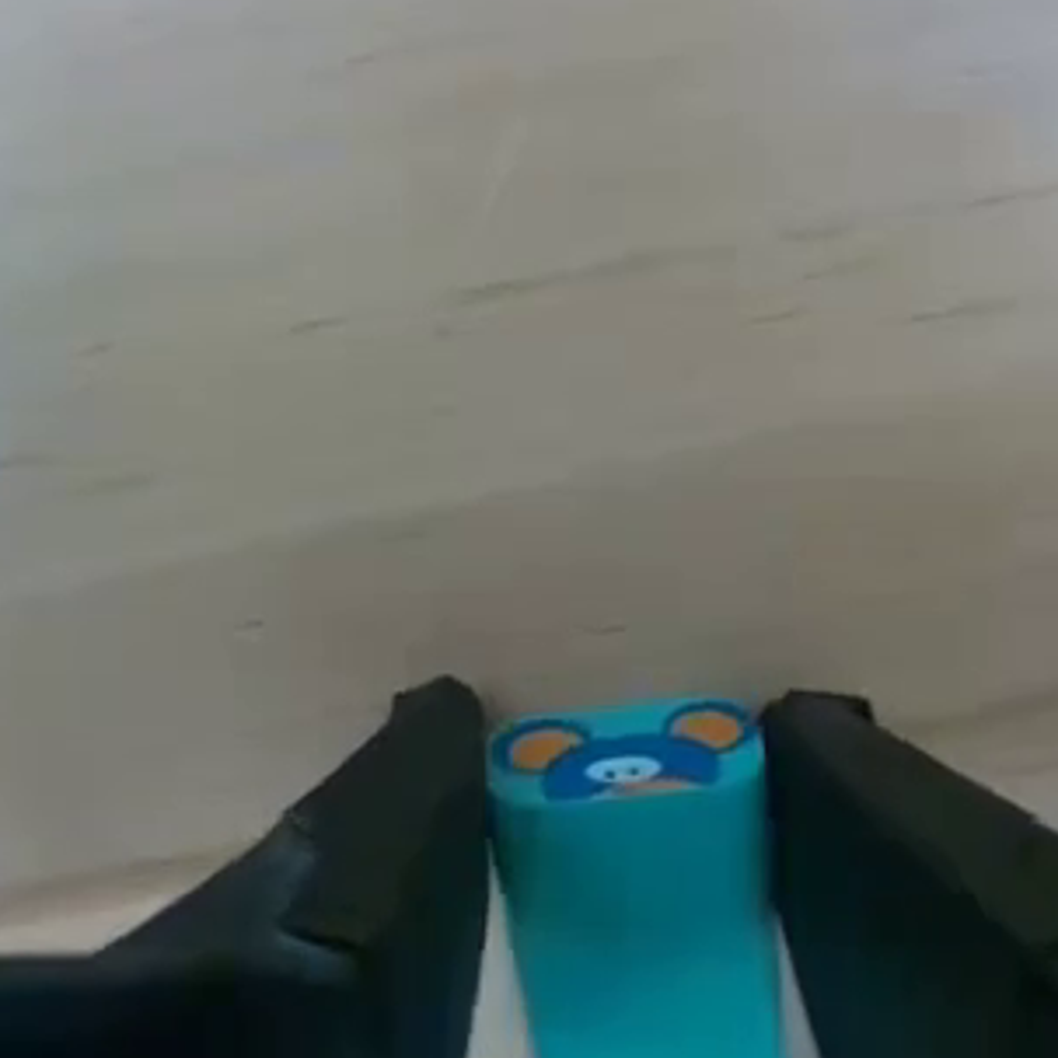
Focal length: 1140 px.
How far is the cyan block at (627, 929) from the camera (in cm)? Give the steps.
Real span ≈ 2.2 cm
Edges: (509, 940), (774, 917)
Apparent span = √((774 − 509)² + (940 − 917)²) = 266 px
Depth = focal length × real span ÷ apparent span = 1140 × 2.2 ÷ 266 = 9.4 cm
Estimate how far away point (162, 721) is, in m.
0.110
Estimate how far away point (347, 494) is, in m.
0.102
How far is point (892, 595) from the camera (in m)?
0.104
